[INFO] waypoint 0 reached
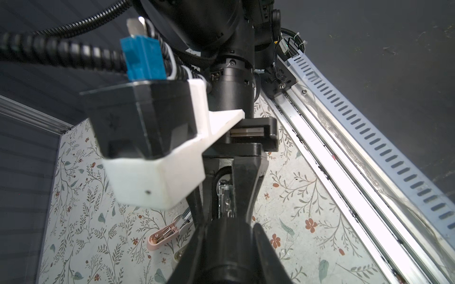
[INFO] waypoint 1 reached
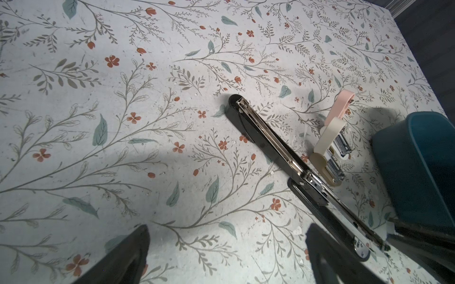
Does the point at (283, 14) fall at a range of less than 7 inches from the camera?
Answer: No.
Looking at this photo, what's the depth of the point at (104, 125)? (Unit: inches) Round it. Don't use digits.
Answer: Seven inches.
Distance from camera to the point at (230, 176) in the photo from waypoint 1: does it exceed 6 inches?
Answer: Yes.
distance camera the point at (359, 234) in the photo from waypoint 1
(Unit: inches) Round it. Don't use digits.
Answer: Nine inches.
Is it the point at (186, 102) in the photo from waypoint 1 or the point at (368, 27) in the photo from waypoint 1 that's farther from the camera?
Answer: The point at (368, 27) in the photo from waypoint 1.
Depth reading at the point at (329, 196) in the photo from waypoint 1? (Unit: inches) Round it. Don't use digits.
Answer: Eight inches.
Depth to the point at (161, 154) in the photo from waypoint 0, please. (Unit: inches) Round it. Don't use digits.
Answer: Two inches.
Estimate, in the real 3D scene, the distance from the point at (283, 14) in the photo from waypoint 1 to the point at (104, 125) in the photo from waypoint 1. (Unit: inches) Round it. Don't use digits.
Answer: Sixteen inches.
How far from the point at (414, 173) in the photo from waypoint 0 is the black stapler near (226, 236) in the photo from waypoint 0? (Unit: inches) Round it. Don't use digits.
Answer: Thirteen inches.
